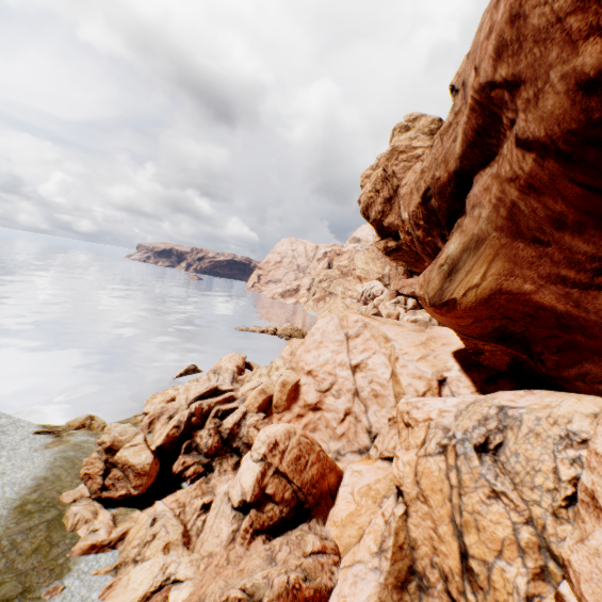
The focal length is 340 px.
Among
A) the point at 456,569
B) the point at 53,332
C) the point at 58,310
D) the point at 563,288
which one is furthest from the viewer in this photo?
the point at 58,310

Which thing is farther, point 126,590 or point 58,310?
point 58,310

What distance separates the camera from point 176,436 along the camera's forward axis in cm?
1846

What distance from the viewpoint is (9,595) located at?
11130 mm

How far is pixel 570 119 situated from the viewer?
260 inches

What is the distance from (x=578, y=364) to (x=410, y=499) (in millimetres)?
6541

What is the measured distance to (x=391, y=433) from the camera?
14483mm

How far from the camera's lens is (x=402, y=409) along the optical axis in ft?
42.7

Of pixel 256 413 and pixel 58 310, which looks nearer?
pixel 256 413

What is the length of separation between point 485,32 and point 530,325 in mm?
7531

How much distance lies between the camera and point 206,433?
18.8 meters

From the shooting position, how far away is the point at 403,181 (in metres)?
44.4

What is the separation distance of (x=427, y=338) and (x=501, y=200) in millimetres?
9247

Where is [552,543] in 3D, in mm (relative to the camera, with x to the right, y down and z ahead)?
(5726, 5529, 7384)

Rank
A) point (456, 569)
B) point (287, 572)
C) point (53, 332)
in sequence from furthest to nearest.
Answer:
point (53, 332)
point (287, 572)
point (456, 569)

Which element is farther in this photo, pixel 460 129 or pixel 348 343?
pixel 348 343

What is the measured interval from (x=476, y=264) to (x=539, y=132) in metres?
3.71

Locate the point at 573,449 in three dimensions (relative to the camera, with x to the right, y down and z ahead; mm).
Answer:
(6524, 3543, 7783)

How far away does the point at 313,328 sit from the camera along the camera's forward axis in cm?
1988

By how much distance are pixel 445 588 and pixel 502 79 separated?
44.8ft

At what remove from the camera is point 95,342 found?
138ft

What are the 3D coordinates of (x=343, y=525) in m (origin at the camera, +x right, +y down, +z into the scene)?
(1.65, 8.60, 12.77)

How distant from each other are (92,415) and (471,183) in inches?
1035
